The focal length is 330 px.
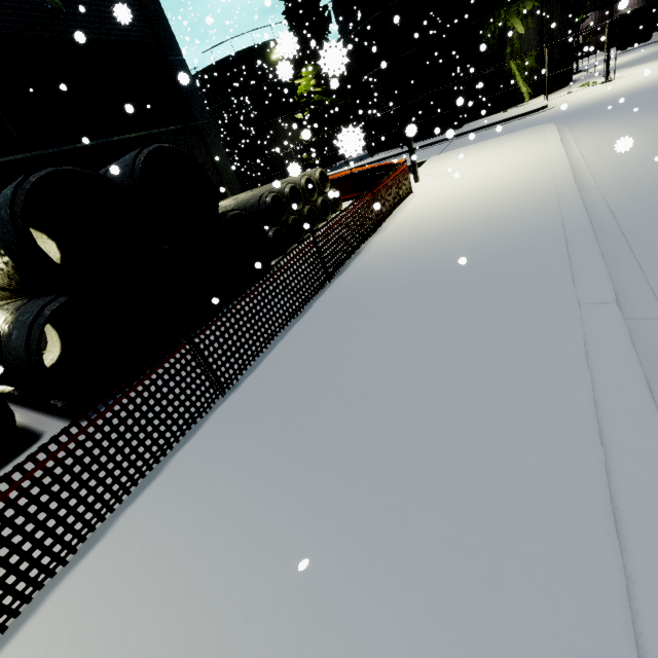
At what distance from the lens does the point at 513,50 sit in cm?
2348

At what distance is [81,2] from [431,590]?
59.5 ft

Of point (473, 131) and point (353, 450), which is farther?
point (473, 131)

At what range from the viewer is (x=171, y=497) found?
3.32m

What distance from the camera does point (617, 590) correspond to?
1.75m

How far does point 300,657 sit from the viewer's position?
193 centimetres

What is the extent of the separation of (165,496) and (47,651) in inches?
48.0

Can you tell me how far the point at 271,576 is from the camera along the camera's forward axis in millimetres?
2367

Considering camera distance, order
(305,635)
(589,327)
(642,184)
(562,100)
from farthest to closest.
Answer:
(562,100) > (642,184) > (589,327) > (305,635)

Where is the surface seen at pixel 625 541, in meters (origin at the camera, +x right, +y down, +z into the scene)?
(1.69, 1.21, 1.88)

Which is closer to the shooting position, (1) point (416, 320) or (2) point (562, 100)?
(1) point (416, 320)

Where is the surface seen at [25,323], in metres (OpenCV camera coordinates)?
(-4.76, -0.09, 5.15)

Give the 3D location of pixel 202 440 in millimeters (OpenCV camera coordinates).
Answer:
(-1508, 1324, 3906)

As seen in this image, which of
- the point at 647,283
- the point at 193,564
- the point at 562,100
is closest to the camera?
the point at 193,564

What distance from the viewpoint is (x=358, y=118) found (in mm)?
31609

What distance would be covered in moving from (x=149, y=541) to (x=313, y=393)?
2.08m

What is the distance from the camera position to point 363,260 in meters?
7.34

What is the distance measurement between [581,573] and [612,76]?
107 feet

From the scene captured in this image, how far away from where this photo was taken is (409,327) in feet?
14.7

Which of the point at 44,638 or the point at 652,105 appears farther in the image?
the point at 652,105

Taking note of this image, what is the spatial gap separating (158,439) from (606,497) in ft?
13.4

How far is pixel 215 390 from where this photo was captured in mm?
4395

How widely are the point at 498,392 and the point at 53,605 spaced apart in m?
4.26
